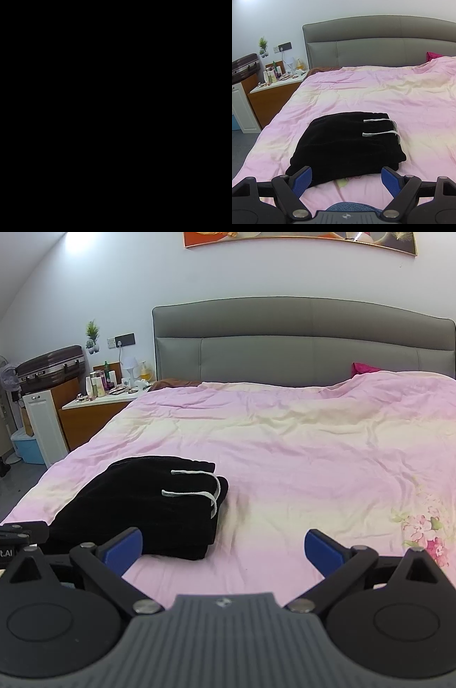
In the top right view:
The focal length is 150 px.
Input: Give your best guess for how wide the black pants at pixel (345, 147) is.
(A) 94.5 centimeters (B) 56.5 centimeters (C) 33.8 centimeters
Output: C
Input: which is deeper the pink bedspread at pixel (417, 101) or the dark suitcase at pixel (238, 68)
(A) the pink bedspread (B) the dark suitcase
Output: B
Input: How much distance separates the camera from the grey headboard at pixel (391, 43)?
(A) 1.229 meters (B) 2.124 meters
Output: A
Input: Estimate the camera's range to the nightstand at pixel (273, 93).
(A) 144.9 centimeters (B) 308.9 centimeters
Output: A
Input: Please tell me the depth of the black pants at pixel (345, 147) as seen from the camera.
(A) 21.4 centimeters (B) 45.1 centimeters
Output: B
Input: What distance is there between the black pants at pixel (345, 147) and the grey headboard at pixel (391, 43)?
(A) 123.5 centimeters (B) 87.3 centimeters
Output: A
